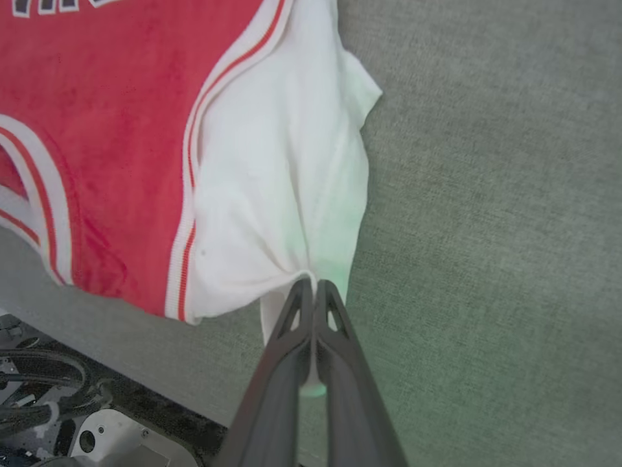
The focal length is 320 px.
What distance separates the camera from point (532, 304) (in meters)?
0.115

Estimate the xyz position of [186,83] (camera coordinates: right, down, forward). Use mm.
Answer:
(-53, -63, 134)

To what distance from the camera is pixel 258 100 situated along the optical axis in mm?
120

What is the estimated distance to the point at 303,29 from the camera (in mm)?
118

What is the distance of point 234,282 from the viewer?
0.115 m

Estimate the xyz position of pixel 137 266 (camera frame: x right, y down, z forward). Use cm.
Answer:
(-7.6, 1.5, 14.0)

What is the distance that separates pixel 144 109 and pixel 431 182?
0.126m

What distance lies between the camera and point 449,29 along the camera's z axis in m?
0.123

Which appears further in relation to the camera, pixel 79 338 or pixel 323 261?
pixel 79 338

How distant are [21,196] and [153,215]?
0.077 metres

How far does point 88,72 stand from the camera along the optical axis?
14.6cm

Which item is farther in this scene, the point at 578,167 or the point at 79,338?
the point at 79,338

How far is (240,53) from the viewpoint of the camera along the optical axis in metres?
0.124

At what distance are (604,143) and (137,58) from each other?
0.191m

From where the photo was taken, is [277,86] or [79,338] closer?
[277,86]

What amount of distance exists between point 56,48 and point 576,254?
0.243 metres

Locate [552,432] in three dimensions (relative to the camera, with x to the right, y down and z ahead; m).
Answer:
(0.088, 0.073, 0.113)

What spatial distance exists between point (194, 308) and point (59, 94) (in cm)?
12.5

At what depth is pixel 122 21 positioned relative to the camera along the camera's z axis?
0.468 feet

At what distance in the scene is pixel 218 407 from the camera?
14.8 centimetres

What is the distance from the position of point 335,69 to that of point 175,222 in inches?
3.42
